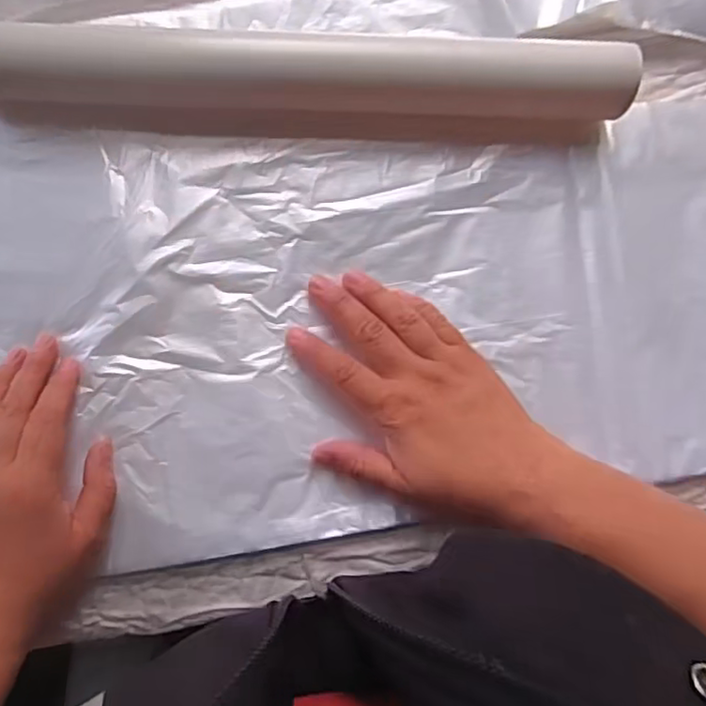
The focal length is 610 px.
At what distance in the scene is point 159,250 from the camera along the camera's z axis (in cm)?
33.5

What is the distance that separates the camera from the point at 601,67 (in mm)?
346

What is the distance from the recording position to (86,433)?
1.060 ft

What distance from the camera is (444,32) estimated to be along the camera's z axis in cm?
36.3

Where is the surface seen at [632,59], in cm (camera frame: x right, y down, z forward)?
(14.0, -15.2, 34.2)

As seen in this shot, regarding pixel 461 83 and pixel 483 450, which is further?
pixel 461 83

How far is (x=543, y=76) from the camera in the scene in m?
0.357

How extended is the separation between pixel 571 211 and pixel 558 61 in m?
0.081

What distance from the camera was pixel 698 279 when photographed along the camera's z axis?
38.4cm

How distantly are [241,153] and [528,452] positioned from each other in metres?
0.223

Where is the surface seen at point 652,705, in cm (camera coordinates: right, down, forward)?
(7.6, 9.3, 17.9)

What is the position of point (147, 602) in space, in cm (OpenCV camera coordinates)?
(-11.9, 14.1, 33.6)

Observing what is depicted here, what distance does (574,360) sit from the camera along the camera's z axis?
1.218 feet

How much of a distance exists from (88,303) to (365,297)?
0.156m

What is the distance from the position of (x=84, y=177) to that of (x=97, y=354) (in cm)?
10.3

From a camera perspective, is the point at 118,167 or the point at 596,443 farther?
the point at 596,443

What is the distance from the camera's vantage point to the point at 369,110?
1.246 ft

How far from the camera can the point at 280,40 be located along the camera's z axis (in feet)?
1.164

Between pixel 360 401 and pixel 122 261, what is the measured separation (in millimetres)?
154

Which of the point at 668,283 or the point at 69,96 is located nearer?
the point at 69,96

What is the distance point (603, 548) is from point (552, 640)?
0.405 ft
